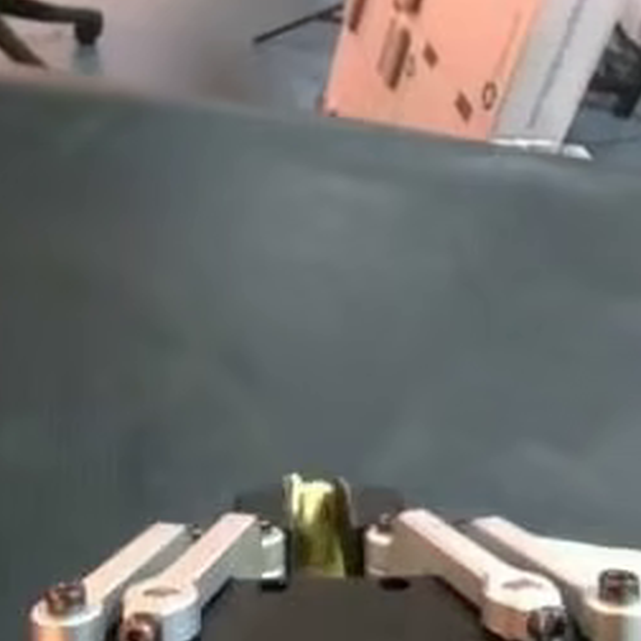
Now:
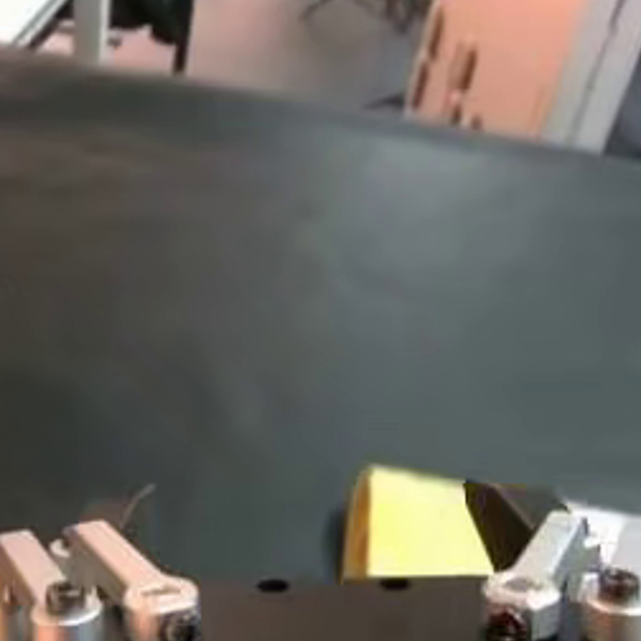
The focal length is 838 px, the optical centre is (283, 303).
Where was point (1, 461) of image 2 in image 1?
out of view
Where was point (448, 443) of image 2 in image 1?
out of view
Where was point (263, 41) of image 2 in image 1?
out of view
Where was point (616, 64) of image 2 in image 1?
out of view
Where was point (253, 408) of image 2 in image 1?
out of view
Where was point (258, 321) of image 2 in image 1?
out of view
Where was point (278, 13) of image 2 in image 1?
out of view
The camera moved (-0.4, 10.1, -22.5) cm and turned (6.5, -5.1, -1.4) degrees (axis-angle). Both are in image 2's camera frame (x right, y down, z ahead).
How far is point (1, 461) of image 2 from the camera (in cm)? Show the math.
In image 1: out of view, so can't triangulate
Estimated depth ≈ 30.7 cm
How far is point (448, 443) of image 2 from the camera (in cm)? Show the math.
In image 1: out of view, so can't triangulate
Estimated depth ≈ 35.5 cm
